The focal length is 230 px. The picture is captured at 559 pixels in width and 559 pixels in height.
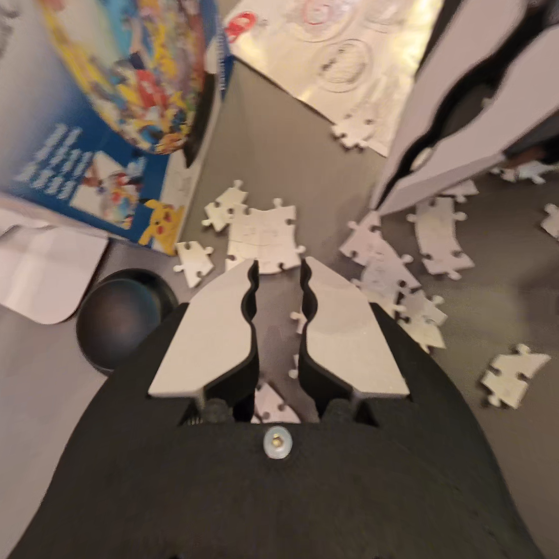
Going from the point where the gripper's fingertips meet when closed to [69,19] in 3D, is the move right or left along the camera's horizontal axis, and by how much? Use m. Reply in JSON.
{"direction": "left", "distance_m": 0.085}

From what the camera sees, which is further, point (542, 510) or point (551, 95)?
point (542, 510)

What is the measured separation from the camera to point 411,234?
0.178 meters

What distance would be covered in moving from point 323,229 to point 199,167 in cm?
12.1

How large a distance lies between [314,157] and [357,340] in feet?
0.560

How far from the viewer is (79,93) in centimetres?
10.4

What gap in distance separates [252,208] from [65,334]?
19.5cm

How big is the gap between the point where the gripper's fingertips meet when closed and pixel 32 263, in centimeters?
23.3

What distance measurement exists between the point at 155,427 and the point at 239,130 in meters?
0.226

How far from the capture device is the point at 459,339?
0.165 metres

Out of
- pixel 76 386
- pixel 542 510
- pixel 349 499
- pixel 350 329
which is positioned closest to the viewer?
pixel 349 499

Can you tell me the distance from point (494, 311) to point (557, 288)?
4.3 centimetres

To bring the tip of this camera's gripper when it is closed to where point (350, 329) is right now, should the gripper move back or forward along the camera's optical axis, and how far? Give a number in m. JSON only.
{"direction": "back", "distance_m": 0.062}

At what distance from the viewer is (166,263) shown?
200 millimetres

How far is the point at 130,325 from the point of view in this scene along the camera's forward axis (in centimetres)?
18.3

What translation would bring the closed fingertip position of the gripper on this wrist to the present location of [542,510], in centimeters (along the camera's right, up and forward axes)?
(16.4, -15.5, 0.4)

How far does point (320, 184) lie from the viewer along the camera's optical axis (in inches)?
7.57

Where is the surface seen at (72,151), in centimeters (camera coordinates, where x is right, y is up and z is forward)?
(-9.4, 5.8, 10.6)

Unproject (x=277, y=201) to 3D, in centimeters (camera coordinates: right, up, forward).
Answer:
(-0.2, 6.3, 18.8)

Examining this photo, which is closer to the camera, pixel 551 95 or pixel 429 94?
pixel 551 95

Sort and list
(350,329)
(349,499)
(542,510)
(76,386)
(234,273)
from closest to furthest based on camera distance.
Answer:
1. (349,499)
2. (350,329)
3. (234,273)
4. (542,510)
5. (76,386)

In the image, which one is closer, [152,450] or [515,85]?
[152,450]

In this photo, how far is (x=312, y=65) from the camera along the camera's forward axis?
0.673 ft

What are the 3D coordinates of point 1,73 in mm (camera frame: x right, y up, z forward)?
(-95, 70, 80)

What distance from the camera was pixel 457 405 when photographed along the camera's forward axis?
6.0 centimetres

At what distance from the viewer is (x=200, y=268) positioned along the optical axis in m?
0.193
